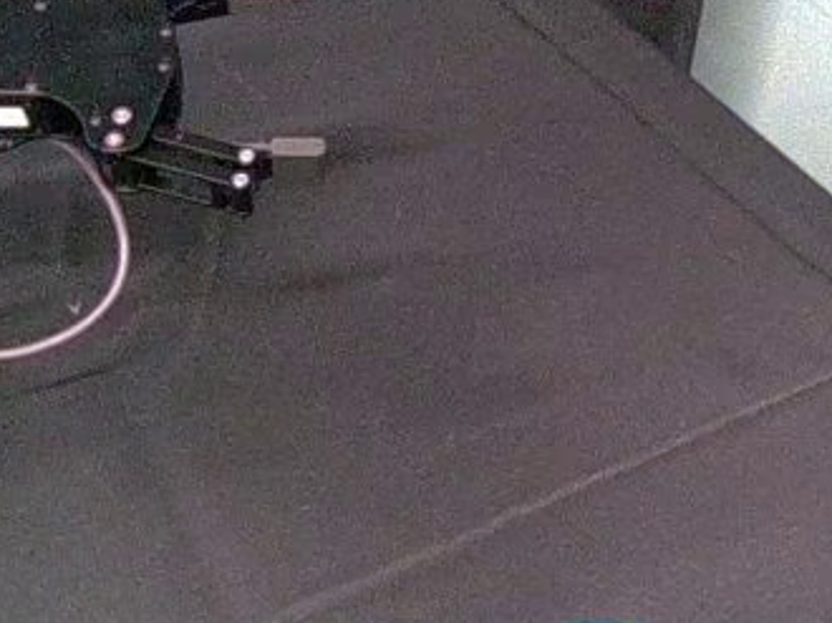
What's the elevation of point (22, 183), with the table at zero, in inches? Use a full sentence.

Measured up from the table, point (22, 183) is at 0.0 in.

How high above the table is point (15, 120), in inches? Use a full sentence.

Relative to the table, the height of point (15, 120) is 4.2 in.

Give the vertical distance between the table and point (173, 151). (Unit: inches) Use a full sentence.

Measured up from the table, point (173, 151) is at 4.0 in.

